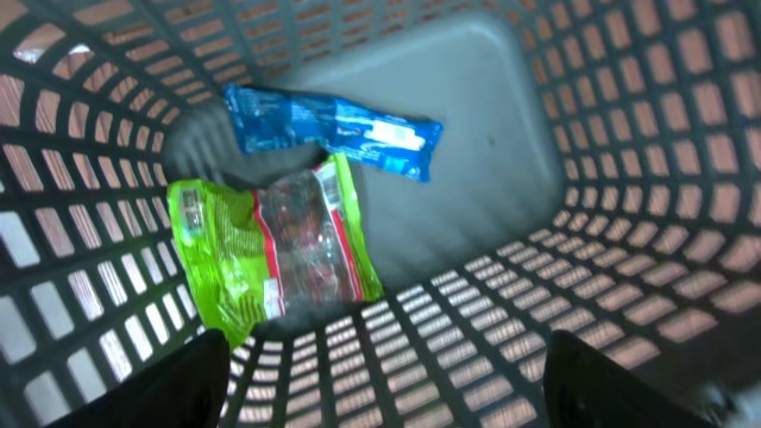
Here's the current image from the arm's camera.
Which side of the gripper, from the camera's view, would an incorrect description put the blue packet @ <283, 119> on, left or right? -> Right
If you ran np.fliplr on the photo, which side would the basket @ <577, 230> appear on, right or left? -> Left
